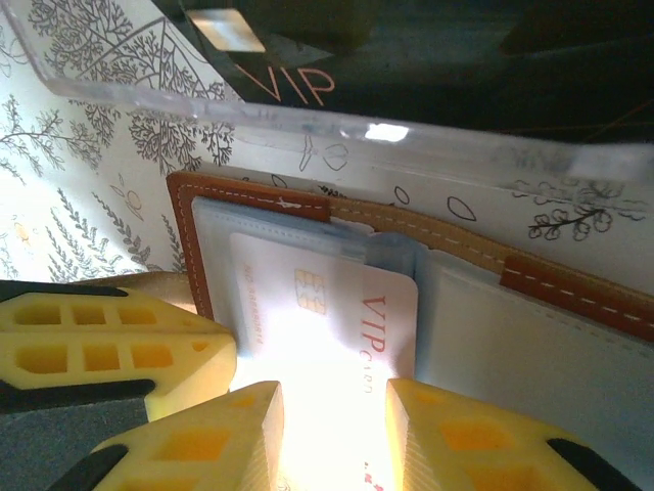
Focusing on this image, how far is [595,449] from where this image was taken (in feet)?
0.272

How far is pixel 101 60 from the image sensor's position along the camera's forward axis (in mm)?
124

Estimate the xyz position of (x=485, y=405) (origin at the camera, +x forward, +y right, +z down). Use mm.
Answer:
(75, 29, 30)

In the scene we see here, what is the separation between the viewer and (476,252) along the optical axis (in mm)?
81

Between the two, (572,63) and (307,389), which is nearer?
(572,63)

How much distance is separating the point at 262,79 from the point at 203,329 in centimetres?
7.4

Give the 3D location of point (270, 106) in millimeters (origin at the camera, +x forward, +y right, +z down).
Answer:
(98, -15, -34)

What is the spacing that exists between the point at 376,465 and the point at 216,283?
0.236 feet

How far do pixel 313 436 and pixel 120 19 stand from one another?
5.36 inches

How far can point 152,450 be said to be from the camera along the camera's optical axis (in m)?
0.062

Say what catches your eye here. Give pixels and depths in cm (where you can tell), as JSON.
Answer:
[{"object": "clear plastic tray", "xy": [102, 94]}, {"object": "reddish-brown leather card holder", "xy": [255, 199], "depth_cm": 10.7}, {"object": "bench", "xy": [82, 205], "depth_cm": 17.1}, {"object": "pale chipped card", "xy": [327, 307], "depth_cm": 9.9}]

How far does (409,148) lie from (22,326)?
10.0cm

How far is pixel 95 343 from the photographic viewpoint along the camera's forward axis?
99 millimetres

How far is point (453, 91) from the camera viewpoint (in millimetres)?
72

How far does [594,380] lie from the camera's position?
0.251 feet

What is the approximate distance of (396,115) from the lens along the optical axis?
81 mm

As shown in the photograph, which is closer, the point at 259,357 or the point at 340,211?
the point at 340,211

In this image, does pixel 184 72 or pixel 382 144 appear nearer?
pixel 382 144
